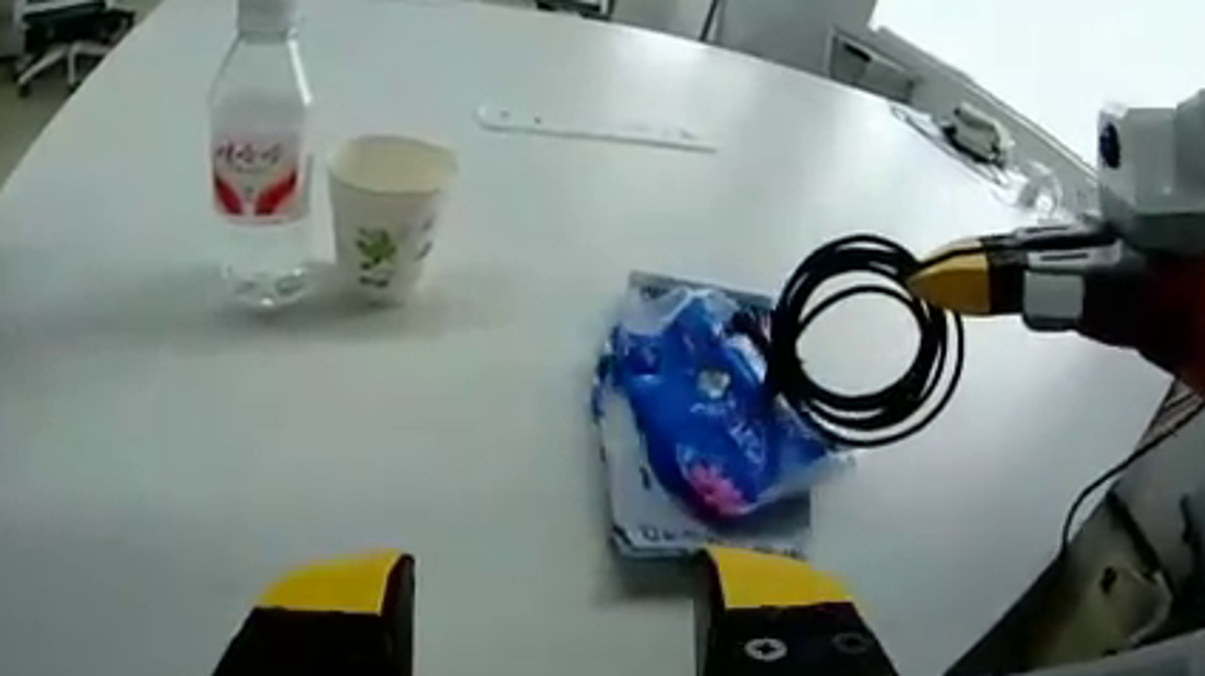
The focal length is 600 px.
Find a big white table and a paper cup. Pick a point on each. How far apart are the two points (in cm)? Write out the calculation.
Big white table: at (140, 441), depth: about 22.1 cm
Paper cup: at (393, 214), depth: about 29.6 cm
Offset in the image plane: about 15.2 cm
Depth offset = 29.6 - 22.1 = 7.5 cm
Total distance = sqrt(offset in the image plane^2 + depth offset^2) = sqrt(15.2^2 + 7.5^2) = 16.9 cm
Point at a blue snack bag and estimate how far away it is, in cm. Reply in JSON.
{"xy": [686, 413], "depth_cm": 29.8}
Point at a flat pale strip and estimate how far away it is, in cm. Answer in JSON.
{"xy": [595, 132], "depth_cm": 62.8}
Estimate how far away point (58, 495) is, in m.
0.184
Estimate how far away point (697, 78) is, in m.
0.961
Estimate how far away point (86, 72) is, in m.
1.991
